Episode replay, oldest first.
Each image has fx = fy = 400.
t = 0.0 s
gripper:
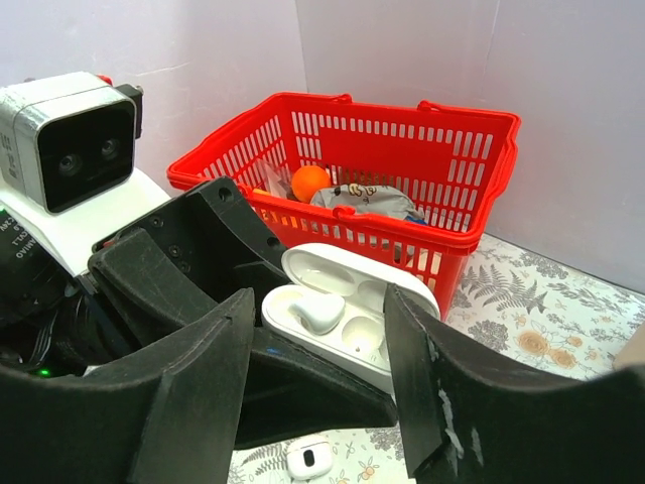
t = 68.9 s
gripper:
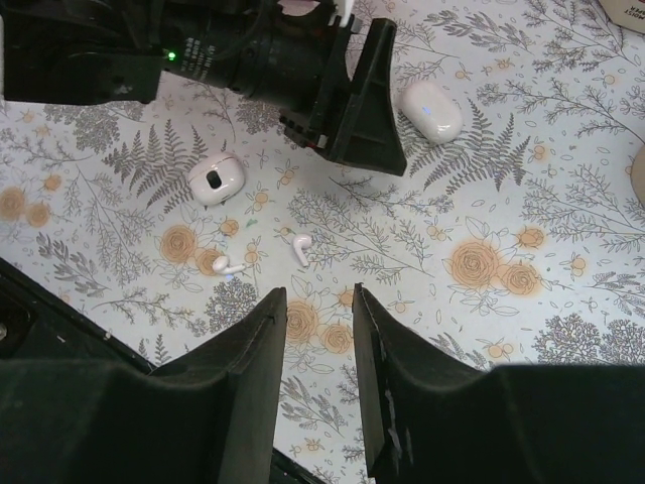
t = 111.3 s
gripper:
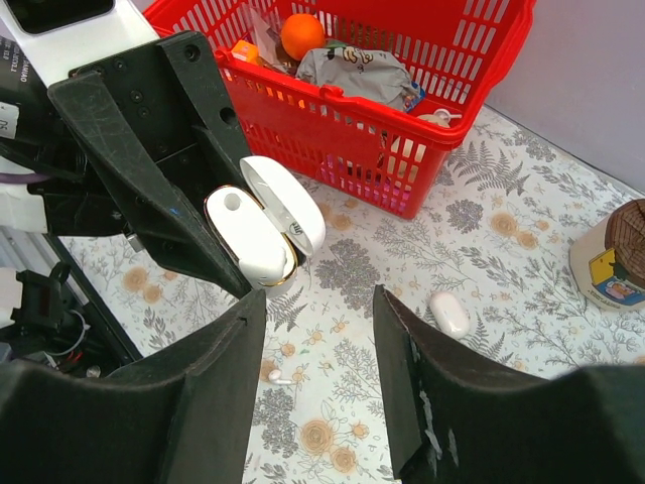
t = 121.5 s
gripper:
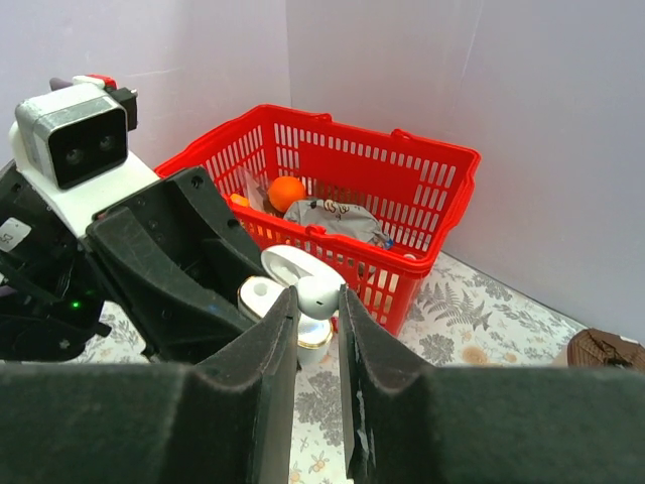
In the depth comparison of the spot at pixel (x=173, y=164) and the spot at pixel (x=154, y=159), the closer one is the spot at pixel (x=173, y=164).
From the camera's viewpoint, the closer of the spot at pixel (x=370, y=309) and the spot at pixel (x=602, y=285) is the spot at pixel (x=370, y=309).
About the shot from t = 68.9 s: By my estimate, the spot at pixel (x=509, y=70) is 0.38 metres from the camera.
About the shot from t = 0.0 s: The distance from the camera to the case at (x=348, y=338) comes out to 0.15 metres.
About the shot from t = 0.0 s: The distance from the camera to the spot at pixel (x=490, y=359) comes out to 0.08 metres.
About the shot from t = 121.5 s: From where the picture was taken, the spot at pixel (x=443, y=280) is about 0.77 metres away.
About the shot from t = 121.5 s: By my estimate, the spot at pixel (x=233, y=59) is 0.80 metres from the camera.
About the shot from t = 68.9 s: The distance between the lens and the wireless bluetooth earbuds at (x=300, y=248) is 0.38 metres.
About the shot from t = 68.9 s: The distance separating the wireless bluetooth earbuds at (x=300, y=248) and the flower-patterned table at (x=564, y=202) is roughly 0.24 metres.
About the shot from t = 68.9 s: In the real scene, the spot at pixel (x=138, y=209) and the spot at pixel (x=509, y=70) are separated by 0.40 metres, point to point.
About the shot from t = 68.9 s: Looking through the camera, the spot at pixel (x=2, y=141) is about 0.46 metres away.
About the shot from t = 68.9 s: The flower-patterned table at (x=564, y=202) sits 0.36 metres from the camera.
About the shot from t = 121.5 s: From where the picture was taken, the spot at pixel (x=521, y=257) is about 0.73 metres away.
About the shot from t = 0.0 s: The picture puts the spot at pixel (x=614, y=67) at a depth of 0.51 metres.
